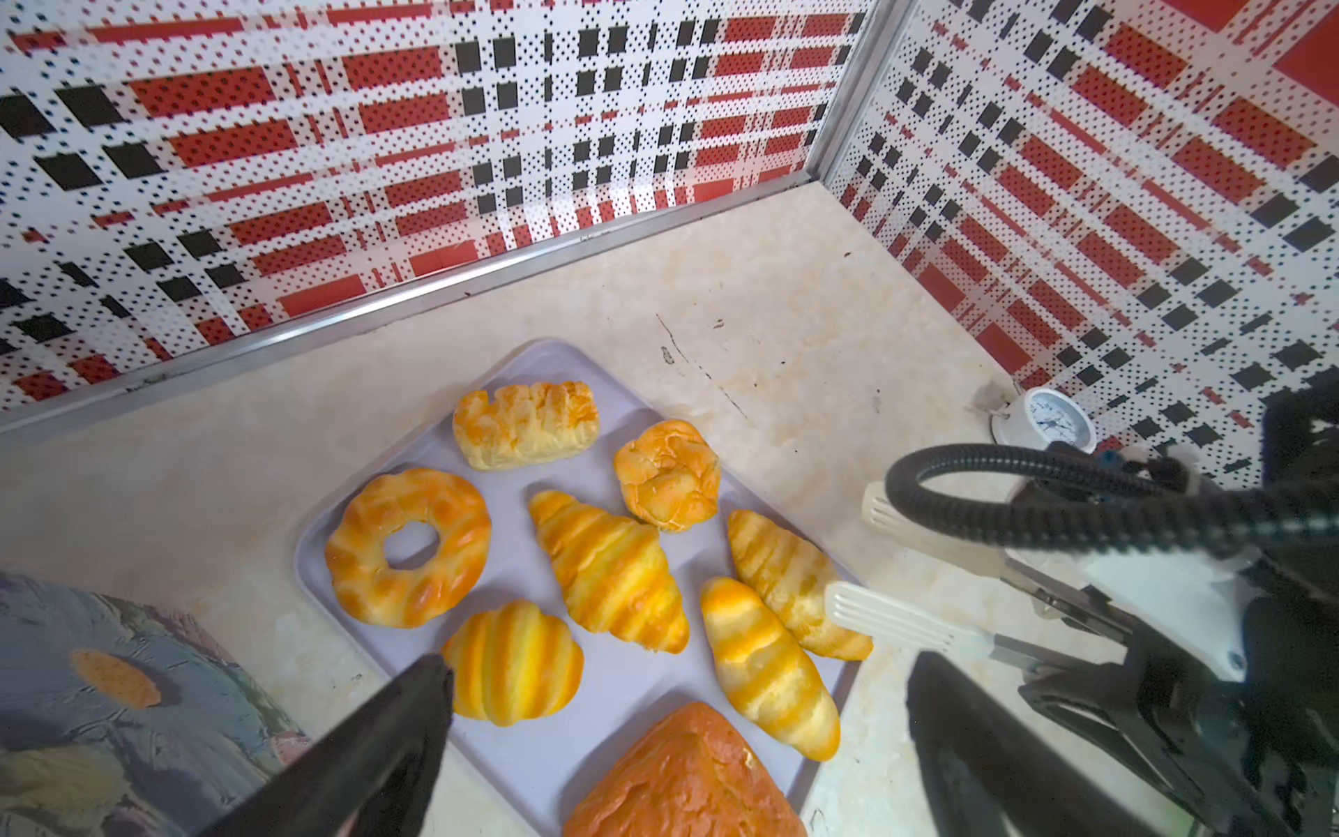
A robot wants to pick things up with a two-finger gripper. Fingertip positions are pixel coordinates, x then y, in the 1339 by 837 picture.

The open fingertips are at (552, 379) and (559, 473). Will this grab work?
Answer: Yes

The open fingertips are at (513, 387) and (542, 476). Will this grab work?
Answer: Yes

